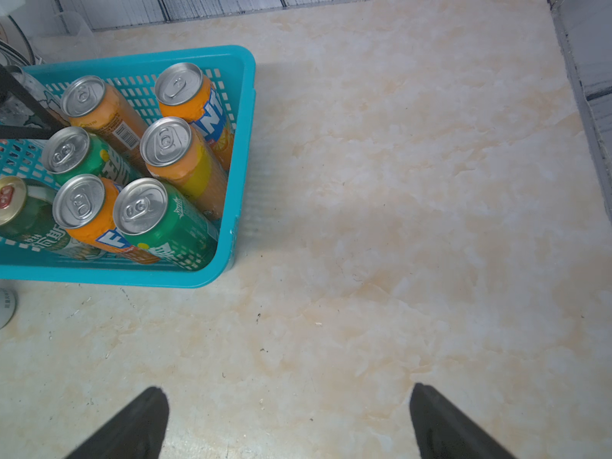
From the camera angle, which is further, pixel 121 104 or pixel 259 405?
pixel 121 104

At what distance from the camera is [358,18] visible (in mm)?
433

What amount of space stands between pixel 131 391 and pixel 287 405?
0.188m

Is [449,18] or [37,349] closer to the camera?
[37,349]

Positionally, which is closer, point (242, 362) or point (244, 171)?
point (244, 171)

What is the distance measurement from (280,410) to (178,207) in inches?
8.70

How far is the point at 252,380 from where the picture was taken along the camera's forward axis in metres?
0.276

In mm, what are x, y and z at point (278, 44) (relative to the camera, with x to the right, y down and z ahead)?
(-47, -280, 433)

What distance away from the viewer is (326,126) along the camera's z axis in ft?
1.220

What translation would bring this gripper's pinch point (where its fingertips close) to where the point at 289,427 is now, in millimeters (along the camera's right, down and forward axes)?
(-12, 138, 167)

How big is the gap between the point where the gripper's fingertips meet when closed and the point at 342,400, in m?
0.209

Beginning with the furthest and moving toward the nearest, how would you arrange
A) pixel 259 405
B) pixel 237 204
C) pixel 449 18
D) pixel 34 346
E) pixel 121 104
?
pixel 449 18 → pixel 34 346 → pixel 121 104 → pixel 259 405 → pixel 237 204

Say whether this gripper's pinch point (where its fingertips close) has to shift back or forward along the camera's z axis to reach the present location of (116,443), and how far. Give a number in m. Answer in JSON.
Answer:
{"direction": "back", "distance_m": 0.031}

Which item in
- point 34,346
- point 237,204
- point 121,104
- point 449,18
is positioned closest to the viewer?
point 237,204

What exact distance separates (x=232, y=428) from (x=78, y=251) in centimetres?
27.1

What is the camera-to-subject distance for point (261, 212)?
338 mm

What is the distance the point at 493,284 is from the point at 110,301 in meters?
0.463

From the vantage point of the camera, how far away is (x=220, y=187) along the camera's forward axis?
299mm

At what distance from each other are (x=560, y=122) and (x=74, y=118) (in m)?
0.570

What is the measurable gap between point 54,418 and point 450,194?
0.541 metres

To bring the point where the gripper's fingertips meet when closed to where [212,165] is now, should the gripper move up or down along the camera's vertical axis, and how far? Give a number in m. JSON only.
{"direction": "up", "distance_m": 0.119}

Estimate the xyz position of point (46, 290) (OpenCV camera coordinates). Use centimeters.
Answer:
(-36.3, 8.0, 33.2)

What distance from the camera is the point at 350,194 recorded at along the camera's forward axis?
0.336 m

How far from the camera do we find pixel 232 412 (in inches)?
10.54

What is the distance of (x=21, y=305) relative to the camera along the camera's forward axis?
0.329m

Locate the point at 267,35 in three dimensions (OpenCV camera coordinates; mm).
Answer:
(-66, -302, 443)

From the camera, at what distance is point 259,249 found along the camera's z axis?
0.322m
